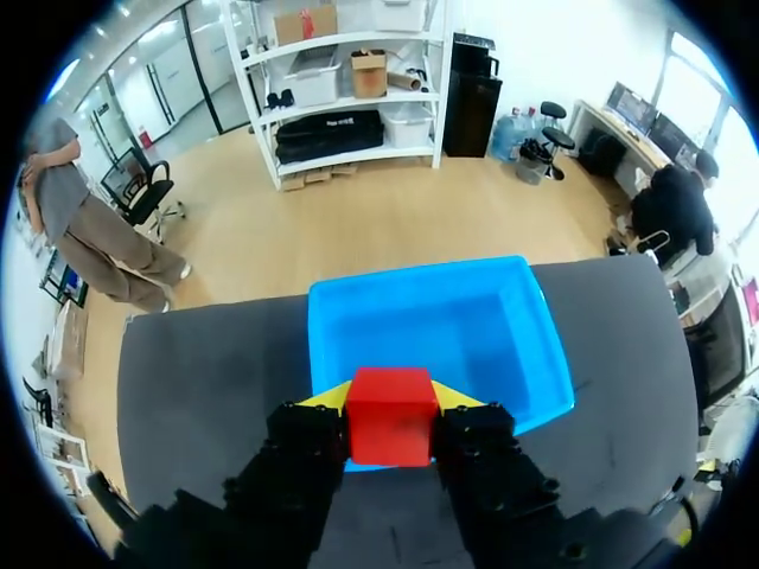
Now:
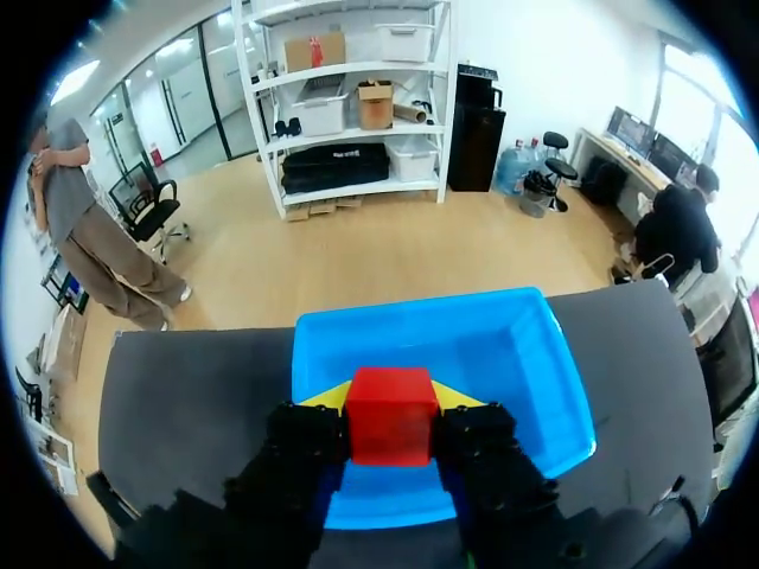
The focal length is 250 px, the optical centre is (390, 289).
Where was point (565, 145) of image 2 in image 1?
[562, 115]
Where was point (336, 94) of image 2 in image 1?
[328, 64]
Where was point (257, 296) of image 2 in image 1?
[257, 267]
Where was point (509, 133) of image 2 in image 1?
[505, 101]
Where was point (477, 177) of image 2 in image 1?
[472, 143]
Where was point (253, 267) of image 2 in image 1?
[251, 238]
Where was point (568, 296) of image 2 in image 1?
[555, 266]
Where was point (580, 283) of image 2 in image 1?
[575, 251]
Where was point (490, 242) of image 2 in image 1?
[485, 207]
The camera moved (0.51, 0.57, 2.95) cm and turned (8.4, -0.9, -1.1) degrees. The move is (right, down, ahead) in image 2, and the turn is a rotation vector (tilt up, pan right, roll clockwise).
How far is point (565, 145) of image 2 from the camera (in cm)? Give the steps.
Same point in image 1: (562, 115)
Lens distortion: too large to triangulate
Estimated depth ≈ 137.6 cm
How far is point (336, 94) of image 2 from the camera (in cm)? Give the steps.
Same point in image 1: (328, 64)
Lens distortion: too large to triangulate
Estimated depth ≈ 94.3 cm
